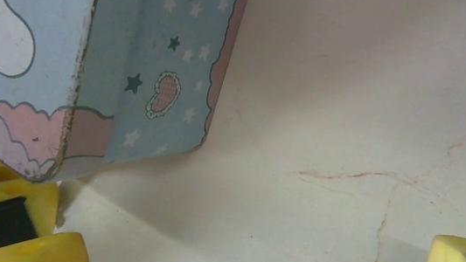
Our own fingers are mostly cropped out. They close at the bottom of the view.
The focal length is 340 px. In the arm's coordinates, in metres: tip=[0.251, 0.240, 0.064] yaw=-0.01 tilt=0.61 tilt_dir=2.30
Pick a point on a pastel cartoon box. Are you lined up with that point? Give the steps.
Pastel cartoon box: pixel (107, 18)
Going straight down, the gripper lands at: (308, 209)
Offset right in the picture ≈ -0.034 m
Offset up in the picture ≈ 0.063 m
Picture right, in the arm's axes = (cos(yaw), sin(yaw)) = (cos(-0.01), sin(-0.01)) = (1.000, -0.010)
Picture up, in the arm's axes = (-sin(yaw), cos(yaw)) = (0.010, 1.000)
Move = offset right · picture right + offset up · picture up = -0.034 · (1.000, -0.010) + 0.063 · (0.010, 1.000) = (-0.033, 0.063) m
New position = tip + move = (0.251, 0.240) + (-0.033, 0.063) = (0.218, 0.303) m
Distance to move = √((-0.033)² + 0.063²) = 0.071 m
Lined up (within 0.02 m)? 0.071 ≥ 0.02, so no
